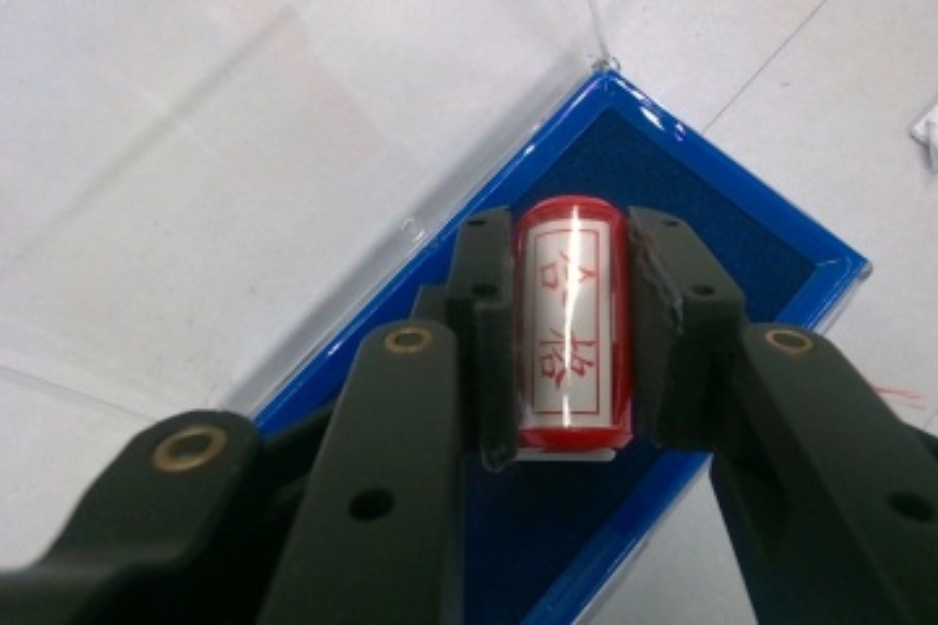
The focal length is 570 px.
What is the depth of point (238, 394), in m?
0.148
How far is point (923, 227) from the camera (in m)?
0.151
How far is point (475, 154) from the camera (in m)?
0.161
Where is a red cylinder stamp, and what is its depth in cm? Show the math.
Pixel: (571, 324)
Edges: (574, 196), (574, 459)
Apparent size = 459 - 196 = 263 px
Actual size ~ 4.9 cm
Depth = focal length * actual size / apparent size = 570 * 4.9 / 263 = 10.6 cm
